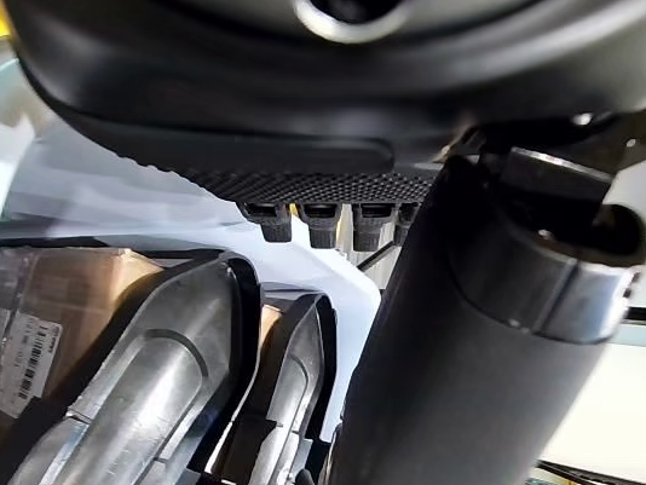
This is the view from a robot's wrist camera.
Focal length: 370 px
Estimate the real-world distance between pixel (454, 426) and pixel (535, 404). Answer in a sentence. Answer: Taking depth into account, pixel (454, 426) and pixel (535, 404) are 1.4 cm apart.
Please tell me the depth of pixel (241, 169) as seen from the camera. Answer in a sentence. Answer: Relative to the camera, pixel (241, 169) sits at a depth of 6.7 cm.
Compute the norm of the vector from pixel (269, 444) to pixel (466, 384). Answer in a sentence. Answer: The 3D distance between pixel (269, 444) and pixel (466, 384) comes to 32.2 cm.
